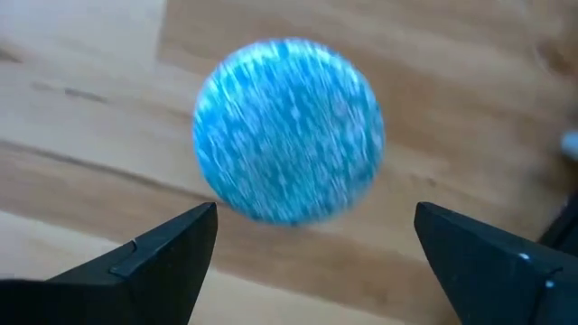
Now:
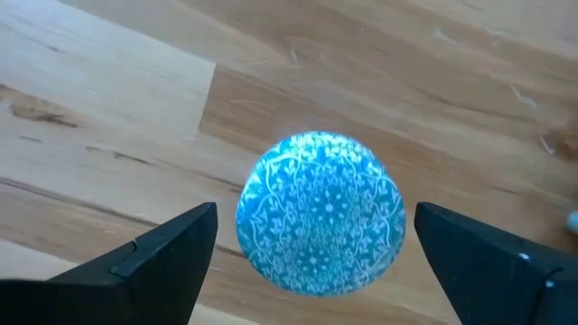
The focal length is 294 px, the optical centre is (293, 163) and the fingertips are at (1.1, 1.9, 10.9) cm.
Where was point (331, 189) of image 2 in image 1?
[296, 90]
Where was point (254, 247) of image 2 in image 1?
[216, 170]
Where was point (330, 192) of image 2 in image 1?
[295, 94]
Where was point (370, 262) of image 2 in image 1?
[346, 179]
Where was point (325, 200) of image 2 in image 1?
[290, 104]
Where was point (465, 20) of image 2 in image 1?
out of view
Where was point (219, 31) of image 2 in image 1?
out of view
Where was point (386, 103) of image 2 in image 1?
[363, 15]
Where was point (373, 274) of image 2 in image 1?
[351, 194]
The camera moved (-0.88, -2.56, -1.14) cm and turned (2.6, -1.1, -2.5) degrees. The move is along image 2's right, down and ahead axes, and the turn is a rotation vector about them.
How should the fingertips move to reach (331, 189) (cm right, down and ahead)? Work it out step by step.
Match in image 1: (296, 90)
Lens distortion: small
Without the rotation = (296, 90) rotated by (-2.6, 1.1, 2.5) degrees = (304, 104)
Disparity in y = 104 − 189 = -85 px
Pixels from centre = 104 − 163 = -59 px
Depth = (focal length × move down − pixels from centre × move ahead) ÷ disparity = (294 × (-2.56) − (-59) × (-1.14)) ÷ (-85) = (-752.64 − 67.26) ÷ (-85) = -819.9 ÷ (-85) = 9.6 cm
Right of the camera = (x − centre x) × depth ÷ focal length = (331 − 293) × 9.6 ÷ 294 = 1.2 cm
Down from the camera = (y − centre y) × depth ÷ focal length = (189 − 163) × 9.6 ÷ 294 = 0.8 cm
From the fingertips = (right, down, depth) − fingertips = (1.2, 0.8, 9.6) − (1.1, 1.9, 10.9) = (0.1, -1.1, -1.3) cm
Would closing now pinch that exact spot? maybe
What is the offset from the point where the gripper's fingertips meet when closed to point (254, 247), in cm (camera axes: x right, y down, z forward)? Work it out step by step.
Match in image 1: (216, 170)
Lens distortion: small
Without the rotation = (216, 170) rotated by (-2.6, 1.1, 2.5) degrees = (221, 180)
Disparity in y = 180 − 247 = -67 px
Pixels from centre = 180 − 163 = 17 px
Depth = (focal length × move down − pixels from centre × move ahead) ÷ disparity = (294 × (-2.56) − 17 × (-1.14)) ÷ (-67) = (-752.64 − (-19.38)) ÷ (-67) = -733.26 ÷ (-67) = 10.9 cm
Right of the camera = (x − centre x) × depth ÷ focal length = (254 − 293) × 10.9 ÷ 294 = -1.4 cm
Down from the camera = (y − centre y) × depth ÷ focal length = (247 − 163) × 10.9 ÷ 294 = 3.1 cm
From the fingertips = (right, down, depth) − fingertips = (-1.4, 3.1, 10.9) − (1.1, 1.9, 10.9) = (-2.5, 1.2, 0.0) cm
Would closing now pinch that exact spot? maybe
